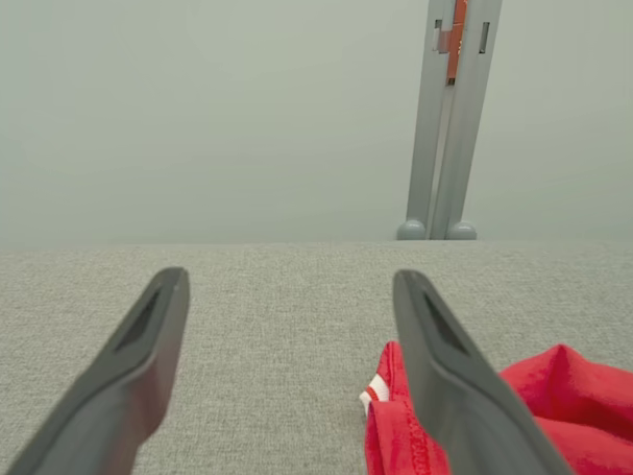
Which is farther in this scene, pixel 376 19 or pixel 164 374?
pixel 376 19

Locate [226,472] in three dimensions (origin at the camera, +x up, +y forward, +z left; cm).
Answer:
(-10.2, 21.4, 3.9)

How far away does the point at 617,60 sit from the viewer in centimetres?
63.7

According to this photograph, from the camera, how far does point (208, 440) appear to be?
0.748ft

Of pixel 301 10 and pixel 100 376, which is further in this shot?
pixel 301 10

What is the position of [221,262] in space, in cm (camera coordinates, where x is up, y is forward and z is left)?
(-1.9, 38.1, 7.2)

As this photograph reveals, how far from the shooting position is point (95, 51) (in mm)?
606

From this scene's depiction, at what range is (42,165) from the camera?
2.187 ft

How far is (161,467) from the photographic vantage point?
0.215 metres

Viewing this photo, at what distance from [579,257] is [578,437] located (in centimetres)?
24.1

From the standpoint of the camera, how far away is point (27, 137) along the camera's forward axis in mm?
648

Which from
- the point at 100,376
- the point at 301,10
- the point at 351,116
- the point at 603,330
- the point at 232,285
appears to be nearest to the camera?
the point at 100,376

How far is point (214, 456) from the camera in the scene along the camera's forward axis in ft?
0.721

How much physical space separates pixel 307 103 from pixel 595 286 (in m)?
0.412

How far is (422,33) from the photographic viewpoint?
62.2 cm

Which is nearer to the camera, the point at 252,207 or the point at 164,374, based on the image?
the point at 164,374

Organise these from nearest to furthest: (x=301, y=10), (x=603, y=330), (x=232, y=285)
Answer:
(x=603, y=330) < (x=232, y=285) < (x=301, y=10)

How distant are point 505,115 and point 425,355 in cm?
64.3

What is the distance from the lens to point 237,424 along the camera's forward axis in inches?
9.28

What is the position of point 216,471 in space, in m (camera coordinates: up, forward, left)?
(-0.101, 0.213, 0.043)

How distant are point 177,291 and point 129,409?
0.089ft

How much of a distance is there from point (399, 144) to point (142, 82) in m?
0.339

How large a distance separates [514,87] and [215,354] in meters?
0.536
